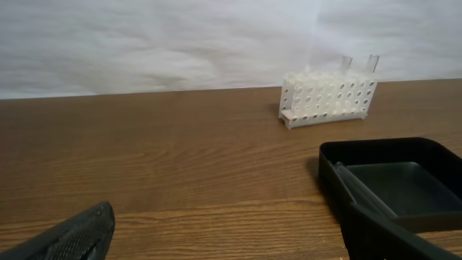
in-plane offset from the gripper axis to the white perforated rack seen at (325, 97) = right: 17.6 cm, down: 6.4 cm
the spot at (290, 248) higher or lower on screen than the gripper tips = lower
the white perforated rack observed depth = 44.2 cm
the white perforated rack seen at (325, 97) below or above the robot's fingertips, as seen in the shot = above
